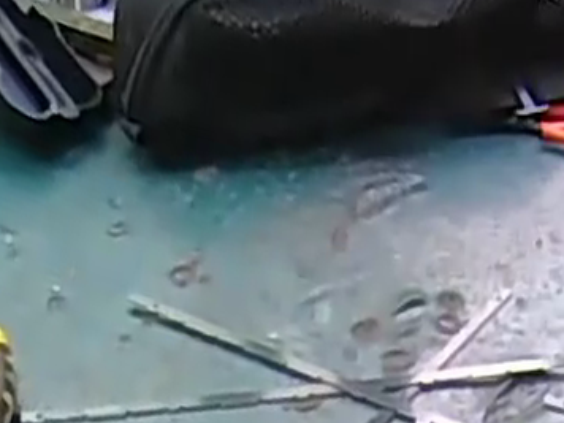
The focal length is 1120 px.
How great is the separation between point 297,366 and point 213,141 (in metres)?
0.140

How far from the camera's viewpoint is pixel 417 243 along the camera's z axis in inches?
17.82

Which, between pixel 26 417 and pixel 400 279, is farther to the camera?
pixel 400 279

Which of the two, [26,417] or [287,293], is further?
[287,293]

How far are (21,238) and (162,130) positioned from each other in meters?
0.080

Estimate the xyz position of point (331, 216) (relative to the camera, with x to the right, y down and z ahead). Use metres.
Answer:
(0.021, 0.002, 0.470)

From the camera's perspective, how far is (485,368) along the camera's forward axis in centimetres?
39.3

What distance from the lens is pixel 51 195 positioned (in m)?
0.476

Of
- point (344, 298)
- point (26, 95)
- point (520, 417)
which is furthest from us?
point (26, 95)

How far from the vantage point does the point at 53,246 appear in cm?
44.9

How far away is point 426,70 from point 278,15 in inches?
2.78

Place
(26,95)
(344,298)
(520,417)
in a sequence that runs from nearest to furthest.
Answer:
1. (520,417)
2. (344,298)
3. (26,95)

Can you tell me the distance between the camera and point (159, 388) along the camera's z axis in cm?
38.4

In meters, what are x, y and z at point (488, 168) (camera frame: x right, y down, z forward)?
(0.093, -0.019, 0.500)

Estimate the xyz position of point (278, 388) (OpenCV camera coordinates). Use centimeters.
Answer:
(-0.1, 6.1, 38.6)

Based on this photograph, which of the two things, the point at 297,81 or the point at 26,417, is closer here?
the point at 26,417

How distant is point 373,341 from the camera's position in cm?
40.4

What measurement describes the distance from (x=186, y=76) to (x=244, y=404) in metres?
0.172

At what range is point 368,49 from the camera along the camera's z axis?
0.495 m

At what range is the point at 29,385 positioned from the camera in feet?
1.258

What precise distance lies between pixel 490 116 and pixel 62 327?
223 millimetres

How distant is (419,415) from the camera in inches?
14.62
